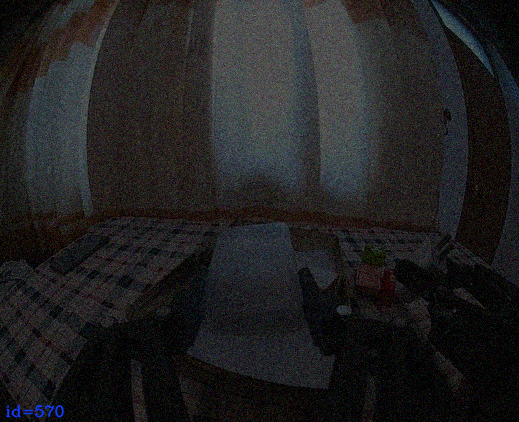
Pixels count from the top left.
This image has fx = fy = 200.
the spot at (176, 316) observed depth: 2.8 inches.
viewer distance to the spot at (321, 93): 15.4 inches.
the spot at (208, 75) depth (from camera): 14.8 inches.
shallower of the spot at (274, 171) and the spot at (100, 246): The spot at (100, 246).
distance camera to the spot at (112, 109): 15.6 inches.
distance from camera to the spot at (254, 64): 14.9 inches.
